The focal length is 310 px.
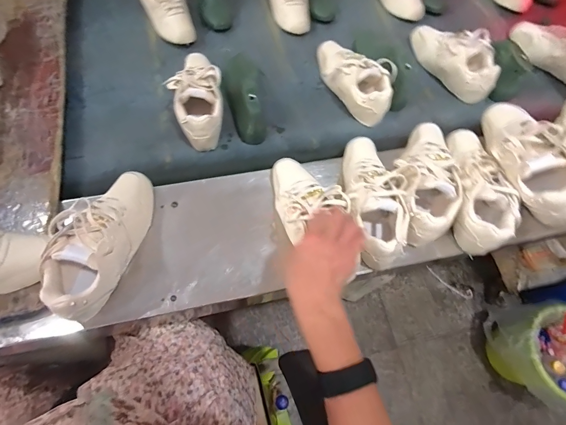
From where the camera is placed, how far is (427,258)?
1.880 ft

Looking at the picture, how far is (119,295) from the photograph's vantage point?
51.5cm

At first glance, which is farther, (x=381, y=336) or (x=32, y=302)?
(x=381, y=336)

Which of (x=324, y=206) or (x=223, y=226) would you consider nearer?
(x=324, y=206)

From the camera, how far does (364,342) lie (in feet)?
4.181

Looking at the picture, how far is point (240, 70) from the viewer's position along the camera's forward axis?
2.630 feet

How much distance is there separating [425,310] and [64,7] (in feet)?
5.424

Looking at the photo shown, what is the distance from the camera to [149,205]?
57.0 cm

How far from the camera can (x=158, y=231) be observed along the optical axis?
1.857 ft

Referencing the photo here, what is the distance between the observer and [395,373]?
1271 mm

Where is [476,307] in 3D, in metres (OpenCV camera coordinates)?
(0.875, 0.428, 1.384)

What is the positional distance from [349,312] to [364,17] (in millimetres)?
1119

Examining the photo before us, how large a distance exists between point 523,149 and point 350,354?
1.562 ft

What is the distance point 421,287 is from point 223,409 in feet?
4.039

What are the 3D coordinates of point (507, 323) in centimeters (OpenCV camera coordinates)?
(85.8, 42.2, 116.8)

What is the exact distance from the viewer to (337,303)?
0.359 m

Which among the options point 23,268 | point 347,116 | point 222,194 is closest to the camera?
point 23,268

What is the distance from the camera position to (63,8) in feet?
2.597

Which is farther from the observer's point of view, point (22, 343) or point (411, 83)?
point (411, 83)

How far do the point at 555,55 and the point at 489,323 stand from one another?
1.072 m

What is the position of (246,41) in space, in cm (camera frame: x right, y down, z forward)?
(-9.9, -46.6, 83.7)

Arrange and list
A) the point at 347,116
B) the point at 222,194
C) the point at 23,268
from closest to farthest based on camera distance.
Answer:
the point at 23,268, the point at 222,194, the point at 347,116

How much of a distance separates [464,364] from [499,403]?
196mm
